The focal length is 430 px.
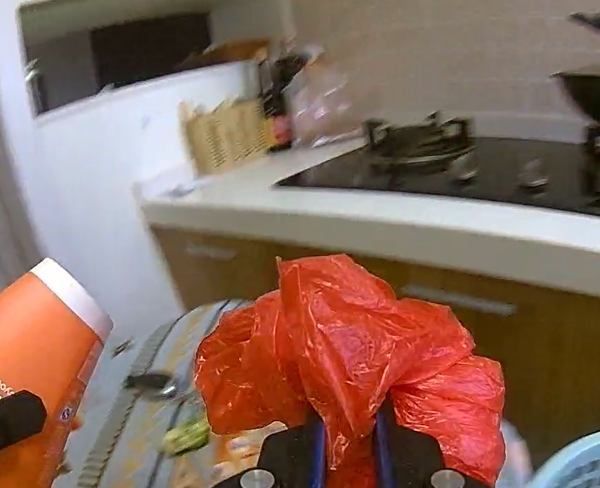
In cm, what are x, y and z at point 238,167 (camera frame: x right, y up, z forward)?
(-14.5, 18.0, 97.4)

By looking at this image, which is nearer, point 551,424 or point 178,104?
point 551,424

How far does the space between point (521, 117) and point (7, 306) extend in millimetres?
981

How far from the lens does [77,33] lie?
1.006m

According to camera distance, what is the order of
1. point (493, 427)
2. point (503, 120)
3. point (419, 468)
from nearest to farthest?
point (419, 468)
point (493, 427)
point (503, 120)

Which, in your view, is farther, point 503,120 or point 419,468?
point 503,120

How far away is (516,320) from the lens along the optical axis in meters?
0.435

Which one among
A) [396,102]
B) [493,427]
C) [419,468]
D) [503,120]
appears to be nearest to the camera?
[419,468]

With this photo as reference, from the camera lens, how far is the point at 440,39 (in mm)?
894

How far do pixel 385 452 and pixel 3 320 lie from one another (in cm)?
16.7

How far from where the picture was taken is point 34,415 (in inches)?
5.41

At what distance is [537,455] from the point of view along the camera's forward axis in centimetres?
48.2

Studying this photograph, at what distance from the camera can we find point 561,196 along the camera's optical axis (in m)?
0.440

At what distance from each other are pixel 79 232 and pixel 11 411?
2.441 feet

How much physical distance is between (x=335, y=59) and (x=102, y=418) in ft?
3.408

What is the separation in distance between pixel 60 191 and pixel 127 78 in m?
0.589

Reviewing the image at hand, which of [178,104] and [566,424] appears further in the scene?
[178,104]

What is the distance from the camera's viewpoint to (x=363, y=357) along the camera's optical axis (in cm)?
10.1

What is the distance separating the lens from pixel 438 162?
0.666 metres

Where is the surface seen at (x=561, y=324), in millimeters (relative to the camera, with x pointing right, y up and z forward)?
(285, -83, 396)

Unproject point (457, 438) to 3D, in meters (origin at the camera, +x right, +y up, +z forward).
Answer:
(0.040, -0.050, 0.096)

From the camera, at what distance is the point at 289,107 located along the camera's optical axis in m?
1.042

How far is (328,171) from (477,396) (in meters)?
0.641
